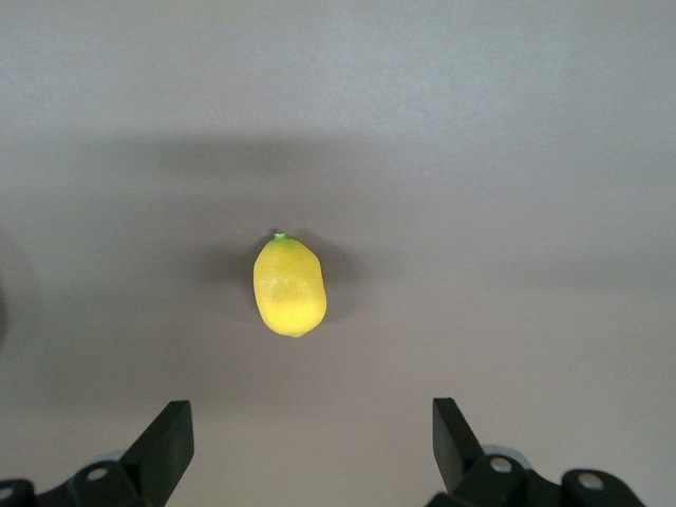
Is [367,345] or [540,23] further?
[367,345]

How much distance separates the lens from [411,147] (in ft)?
1.147

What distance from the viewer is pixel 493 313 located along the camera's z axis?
39.9 centimetres

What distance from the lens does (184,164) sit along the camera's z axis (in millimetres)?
354

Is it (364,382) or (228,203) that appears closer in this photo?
(228,203)

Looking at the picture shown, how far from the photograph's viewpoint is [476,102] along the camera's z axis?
0.339m

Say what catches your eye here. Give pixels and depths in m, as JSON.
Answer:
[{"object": "lemon", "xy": [289, 286], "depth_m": 0.332}]

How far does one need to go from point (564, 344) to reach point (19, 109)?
1.783 ft

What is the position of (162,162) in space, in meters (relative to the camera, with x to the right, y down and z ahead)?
(-0.155, -0.081, 0.353)

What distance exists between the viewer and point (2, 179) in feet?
1.170

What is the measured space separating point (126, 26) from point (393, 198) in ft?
0.840

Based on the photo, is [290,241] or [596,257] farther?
[596,257]

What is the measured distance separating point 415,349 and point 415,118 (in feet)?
0.723

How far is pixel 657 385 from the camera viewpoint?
1.399ft

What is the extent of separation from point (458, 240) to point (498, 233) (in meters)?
0.036

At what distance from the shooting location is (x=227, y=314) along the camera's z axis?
1.309ft

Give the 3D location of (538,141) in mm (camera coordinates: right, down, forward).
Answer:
(169, -98, 348)

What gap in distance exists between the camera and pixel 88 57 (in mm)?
327
